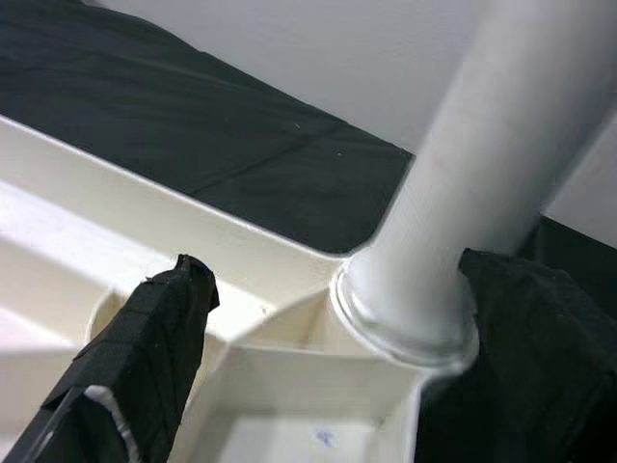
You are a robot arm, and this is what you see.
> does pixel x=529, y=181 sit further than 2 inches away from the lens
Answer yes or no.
Yes
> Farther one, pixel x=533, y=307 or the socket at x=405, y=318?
socket at x=405, y=318
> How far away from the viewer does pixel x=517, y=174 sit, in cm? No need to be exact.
11
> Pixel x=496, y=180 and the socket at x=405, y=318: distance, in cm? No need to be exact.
6
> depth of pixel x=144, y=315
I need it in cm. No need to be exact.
7
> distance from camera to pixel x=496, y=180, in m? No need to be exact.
0.11
